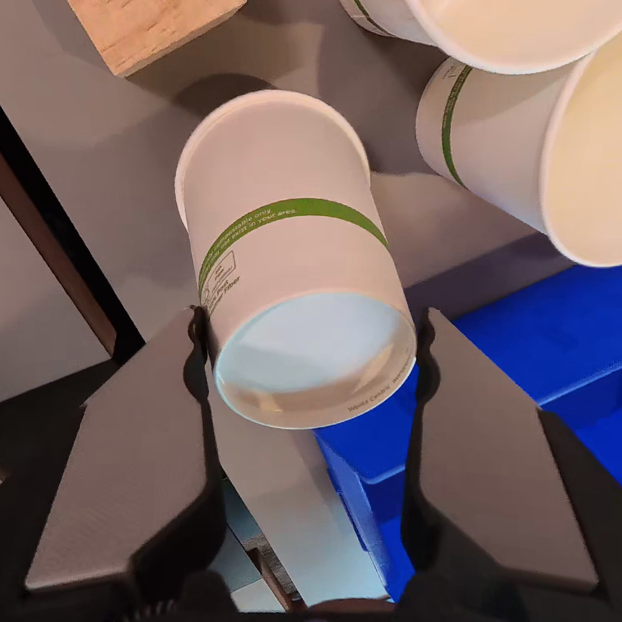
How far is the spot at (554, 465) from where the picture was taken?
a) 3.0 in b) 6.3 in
a) 3.0 in
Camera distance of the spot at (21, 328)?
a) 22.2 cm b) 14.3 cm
a) 22.2 cm
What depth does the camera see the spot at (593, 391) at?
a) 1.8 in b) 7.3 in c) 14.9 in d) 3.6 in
c) 14.9 in
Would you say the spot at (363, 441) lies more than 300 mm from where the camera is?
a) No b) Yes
a) No
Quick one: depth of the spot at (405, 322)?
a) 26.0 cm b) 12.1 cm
b) 12.1 cm
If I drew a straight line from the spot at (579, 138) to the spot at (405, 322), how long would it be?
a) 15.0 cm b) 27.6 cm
a) 15.0 cm
